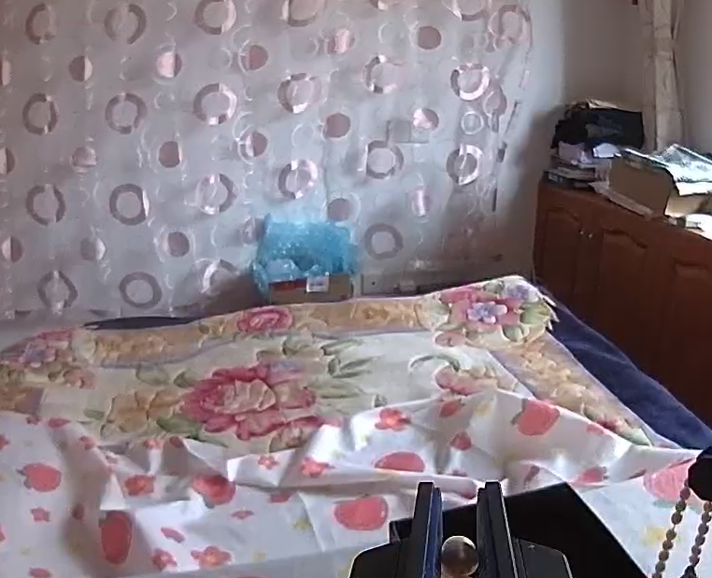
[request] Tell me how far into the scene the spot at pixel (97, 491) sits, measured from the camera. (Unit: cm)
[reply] 78cm
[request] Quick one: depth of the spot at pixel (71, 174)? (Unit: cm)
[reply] 185cm
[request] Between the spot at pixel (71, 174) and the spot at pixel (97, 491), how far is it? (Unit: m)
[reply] 1.42m
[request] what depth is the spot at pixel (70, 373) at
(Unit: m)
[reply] 1.17m
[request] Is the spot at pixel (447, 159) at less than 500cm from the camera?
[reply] yes
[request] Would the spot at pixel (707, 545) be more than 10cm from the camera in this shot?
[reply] yes
